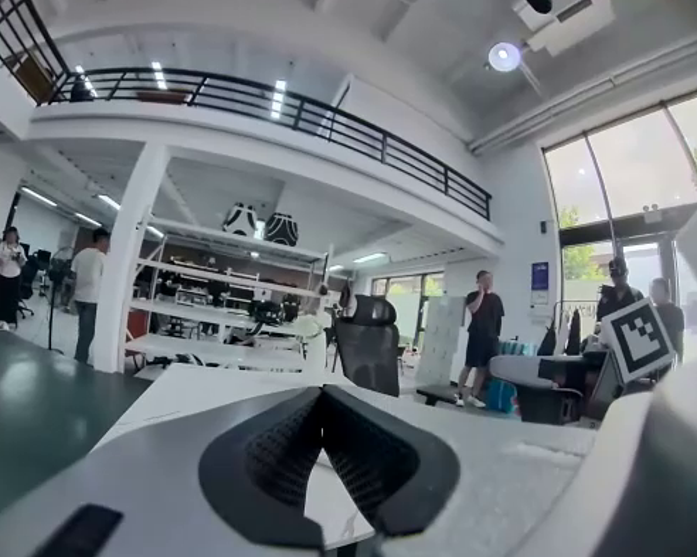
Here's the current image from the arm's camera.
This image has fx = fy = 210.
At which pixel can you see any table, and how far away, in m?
column 196, row 386, 0.51 meters

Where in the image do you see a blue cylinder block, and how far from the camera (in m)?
I can't spot any blue cylinder block.

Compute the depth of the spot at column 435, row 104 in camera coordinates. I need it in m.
about 3.38 meters

